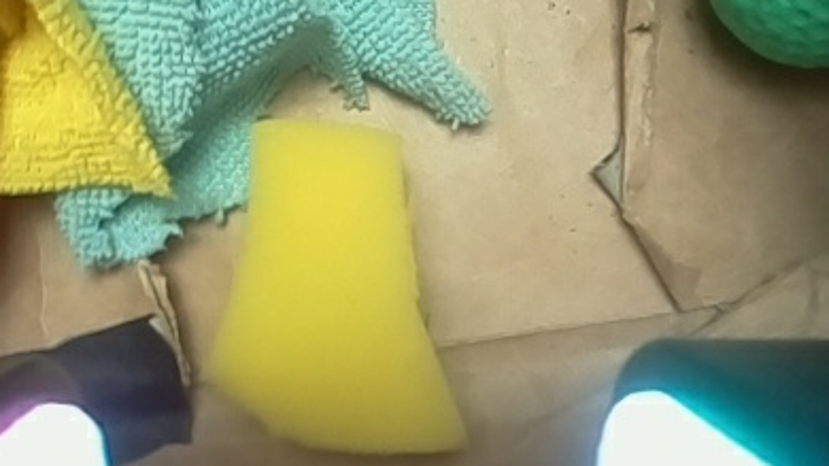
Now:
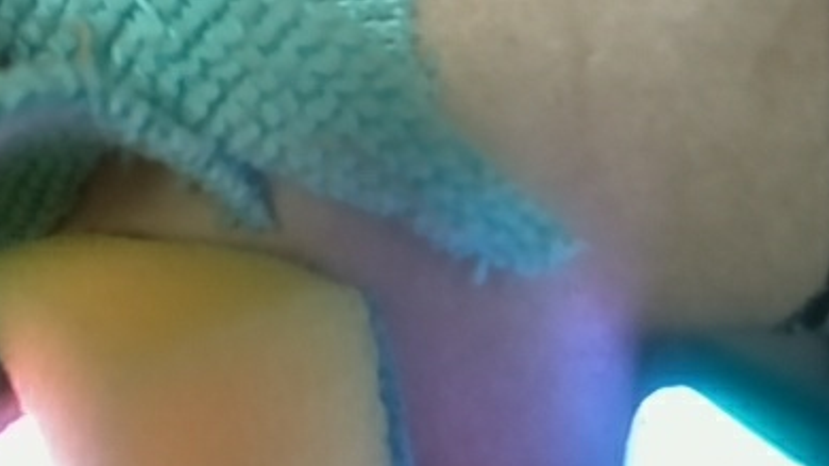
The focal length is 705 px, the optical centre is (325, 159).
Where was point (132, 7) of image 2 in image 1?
[335, 4]
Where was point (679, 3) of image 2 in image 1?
[543, 28]
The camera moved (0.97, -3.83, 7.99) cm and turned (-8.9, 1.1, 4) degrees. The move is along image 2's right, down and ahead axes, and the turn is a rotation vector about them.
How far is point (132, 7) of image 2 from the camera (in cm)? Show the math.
Match in image 1: (335, 4)
Lens distortion: small
Corrected for the turn = (335, 4) rotated by (8.9, -1.1, -4) degrees = (306, -116)
Shift in x = 306 − 132 = 174 px
Pixels from centre = 306 − 325 = -19 px
Depth = (focal length × move right − pixels from centre × move ahead) ÷ shift = (705 × 0.97 − (-19) × 7.99) ÷ 174 = (683.85 − (-151.81)) ÷ 174 = 835.66 ÷ 174 = 4.8 cm
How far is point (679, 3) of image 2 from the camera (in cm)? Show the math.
Match in image 1: (543, 28)
Lens distortion: small
Corrected for the turn = (543, 28) rotated by (8.9, -1.1, -4) degrees = (524, -104)
Shift in x = 524 − 679 = -155 px
Pixels from centre = 524 − 325 = 199 px
Depth = (focal length × move right − pixels from centre × move ahead) ÷ shift = (705 × 0.97 − 199 × 7.99) ÷ (-155) = (683.85 − 1590.01) ÷ (-155) = -906.16 ÷ (-155) = 5.8 cm
